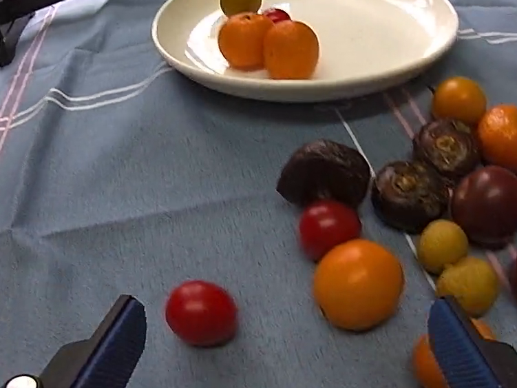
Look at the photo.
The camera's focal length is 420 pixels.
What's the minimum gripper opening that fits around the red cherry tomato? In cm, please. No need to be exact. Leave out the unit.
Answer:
3
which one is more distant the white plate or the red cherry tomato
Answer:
white plate
